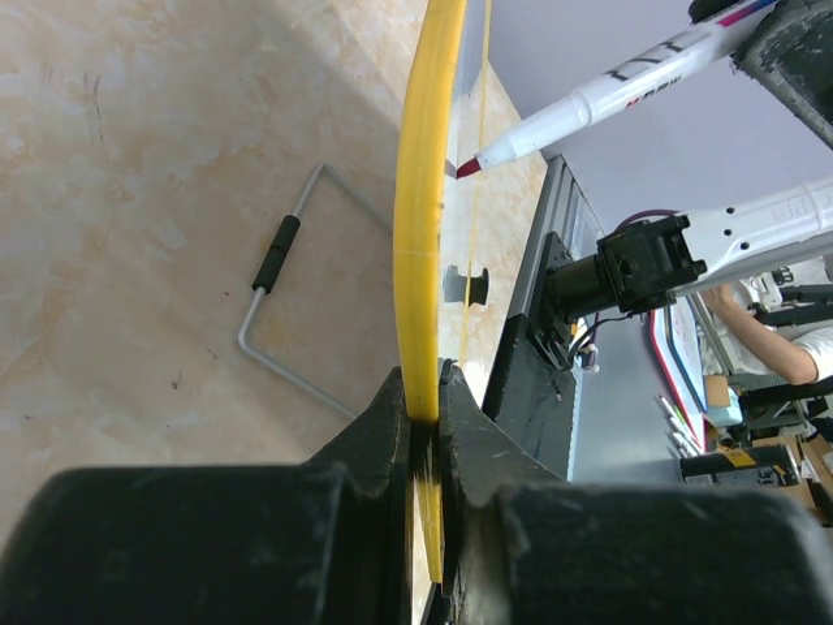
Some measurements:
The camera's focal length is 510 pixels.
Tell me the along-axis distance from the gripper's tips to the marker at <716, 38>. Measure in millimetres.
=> 50
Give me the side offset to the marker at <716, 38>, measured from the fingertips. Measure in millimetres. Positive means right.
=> 70
